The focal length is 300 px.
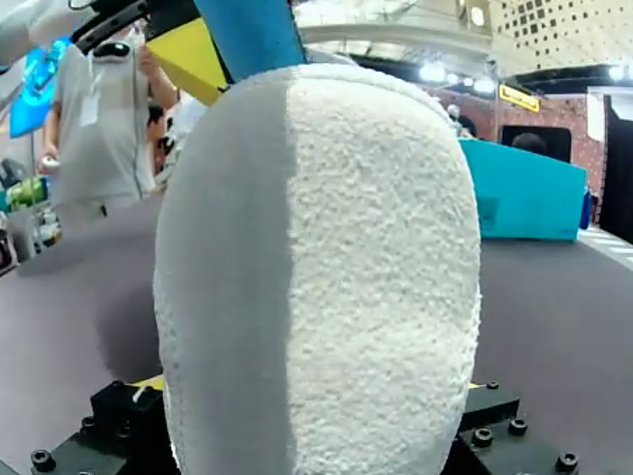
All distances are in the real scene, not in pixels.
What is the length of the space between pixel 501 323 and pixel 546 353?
4.5 cm

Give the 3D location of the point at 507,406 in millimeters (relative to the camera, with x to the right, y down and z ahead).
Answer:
(55, 46, 60)

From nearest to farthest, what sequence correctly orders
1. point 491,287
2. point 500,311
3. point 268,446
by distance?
point 268,446 < point 500,311 < point 491,287

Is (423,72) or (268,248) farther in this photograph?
(423,72)

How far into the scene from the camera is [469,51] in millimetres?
4874

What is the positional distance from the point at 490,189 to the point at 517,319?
23.9 centimetres

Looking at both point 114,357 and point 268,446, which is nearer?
point 268,446

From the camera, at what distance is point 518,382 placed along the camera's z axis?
125mm

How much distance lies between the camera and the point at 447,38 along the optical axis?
4.90m

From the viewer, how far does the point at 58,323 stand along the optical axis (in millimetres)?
159

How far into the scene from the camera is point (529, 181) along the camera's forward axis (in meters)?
0.37

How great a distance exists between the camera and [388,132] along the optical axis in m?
0.05

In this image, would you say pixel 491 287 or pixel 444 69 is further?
pixel 444 69

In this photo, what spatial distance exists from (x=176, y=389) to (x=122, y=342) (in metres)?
0.15

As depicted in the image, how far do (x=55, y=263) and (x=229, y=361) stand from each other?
1.312ft

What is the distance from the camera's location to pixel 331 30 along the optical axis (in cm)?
536.9

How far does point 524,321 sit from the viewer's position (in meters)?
0.19

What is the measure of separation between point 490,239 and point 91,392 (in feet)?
1.57

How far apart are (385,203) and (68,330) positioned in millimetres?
234

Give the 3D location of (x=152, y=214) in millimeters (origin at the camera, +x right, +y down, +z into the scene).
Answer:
(-321, -51, 517)

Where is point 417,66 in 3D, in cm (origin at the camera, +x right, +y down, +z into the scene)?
(218.2, -371.5, 536.7)

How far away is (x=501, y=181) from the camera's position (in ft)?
1.19

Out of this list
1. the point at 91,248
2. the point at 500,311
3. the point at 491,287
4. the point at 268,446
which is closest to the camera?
the point at 268,446
